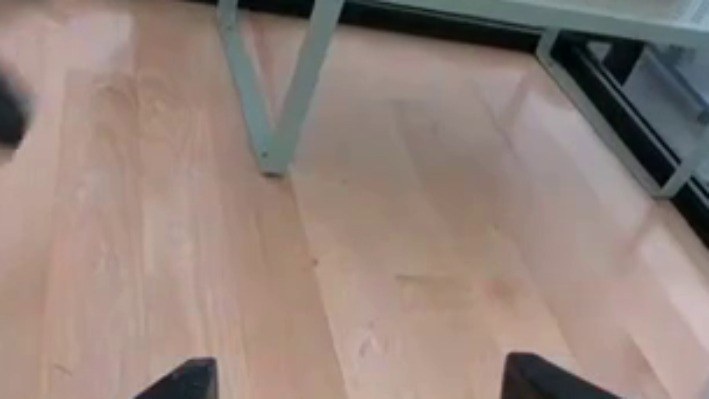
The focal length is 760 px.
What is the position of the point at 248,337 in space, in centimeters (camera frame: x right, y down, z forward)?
(-5.2, 6.7, 36.1)

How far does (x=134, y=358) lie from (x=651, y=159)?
0.443m

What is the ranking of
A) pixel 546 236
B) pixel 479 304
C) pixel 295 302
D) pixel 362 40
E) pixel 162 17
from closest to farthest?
pixel 295 302
pixel 479 304
pixel 546 236
pixel 162 17
pixel 362 40

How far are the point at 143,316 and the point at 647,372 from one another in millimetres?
277

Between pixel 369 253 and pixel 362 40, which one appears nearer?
pixel 369 253

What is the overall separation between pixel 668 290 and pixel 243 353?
291mm

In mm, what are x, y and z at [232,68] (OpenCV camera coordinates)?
(-91, -95, 553)

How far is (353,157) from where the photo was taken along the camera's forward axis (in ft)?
1.682

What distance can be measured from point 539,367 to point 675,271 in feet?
1.501

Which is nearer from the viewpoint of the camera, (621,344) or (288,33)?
(621,344)

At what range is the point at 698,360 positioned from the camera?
45.2 centimetres

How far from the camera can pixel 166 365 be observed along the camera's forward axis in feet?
1.090

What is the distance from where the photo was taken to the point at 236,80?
0.540 m

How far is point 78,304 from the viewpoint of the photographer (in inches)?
13.54

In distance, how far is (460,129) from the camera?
1.917 ft

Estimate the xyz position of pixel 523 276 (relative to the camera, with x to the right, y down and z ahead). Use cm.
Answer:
(10.0, 4.7, 46.4)

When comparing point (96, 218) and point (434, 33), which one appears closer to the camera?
point (96, 218)

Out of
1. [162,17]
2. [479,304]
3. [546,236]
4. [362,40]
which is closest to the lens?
[479,304]

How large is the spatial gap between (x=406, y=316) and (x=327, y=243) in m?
0.063

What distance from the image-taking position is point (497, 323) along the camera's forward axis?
1.392 feet

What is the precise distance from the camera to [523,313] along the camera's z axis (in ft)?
1.431

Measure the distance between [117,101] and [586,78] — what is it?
1.389 ft

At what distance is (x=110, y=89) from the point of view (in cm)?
49.1
